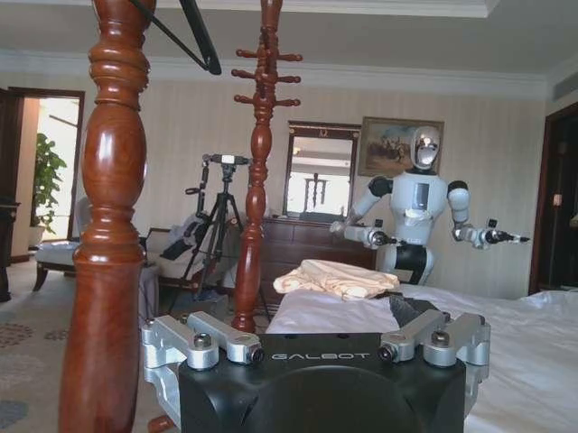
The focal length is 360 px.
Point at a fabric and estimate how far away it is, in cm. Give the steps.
Position in the image: (348, 281)
Endpoints: (286, 275), (397, 285)
Span in pixels = √((397 − 286)² + (285 − 275)²) = 111 px
Actual span ≈ 46.1 cm
Depth = focal length × actual span ÷ span in pixels = 360 × 46.1 ÷ 111 = 149.5 cm
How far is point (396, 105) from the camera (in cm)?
362.0
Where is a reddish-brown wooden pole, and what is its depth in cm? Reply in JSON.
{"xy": [101, 361], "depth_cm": 45.2}
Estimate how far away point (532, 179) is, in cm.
347.0
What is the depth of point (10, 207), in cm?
279.9
